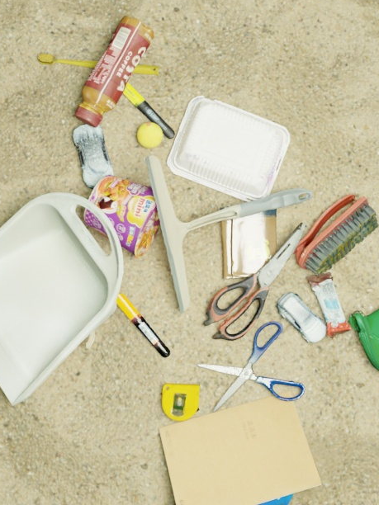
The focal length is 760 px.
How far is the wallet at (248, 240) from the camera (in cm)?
118.8
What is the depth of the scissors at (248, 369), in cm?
117.0
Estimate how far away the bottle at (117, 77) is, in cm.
116.5
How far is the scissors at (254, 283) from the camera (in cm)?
116.2
